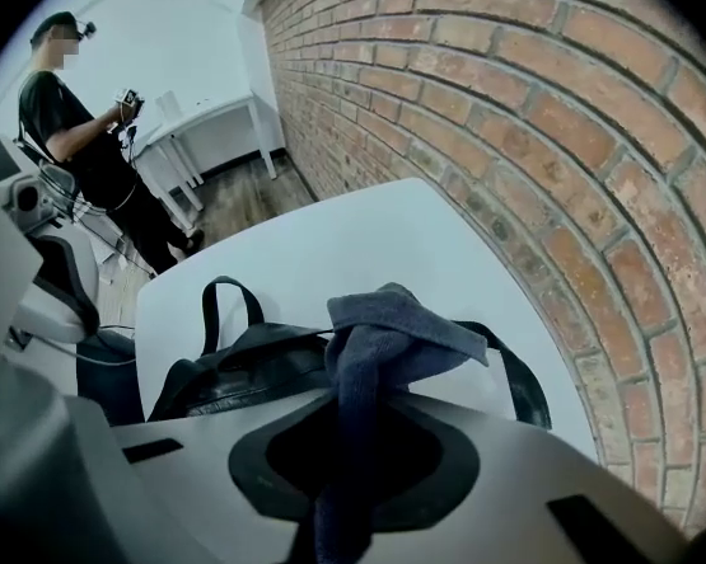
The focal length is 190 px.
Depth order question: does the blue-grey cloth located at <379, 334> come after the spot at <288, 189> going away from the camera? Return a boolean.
False
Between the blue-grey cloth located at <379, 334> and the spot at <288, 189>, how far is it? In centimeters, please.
175.1 centimeters or so.
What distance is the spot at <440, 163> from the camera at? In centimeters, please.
Roughly 30.8 centimeters.
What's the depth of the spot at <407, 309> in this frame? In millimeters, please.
Approximately 111 millimeters.
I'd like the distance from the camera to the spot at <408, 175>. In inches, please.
Maybe 15.8 inches.
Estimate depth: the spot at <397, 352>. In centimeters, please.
The camera is 9.8 centimeters from the spot at <397, 352>.
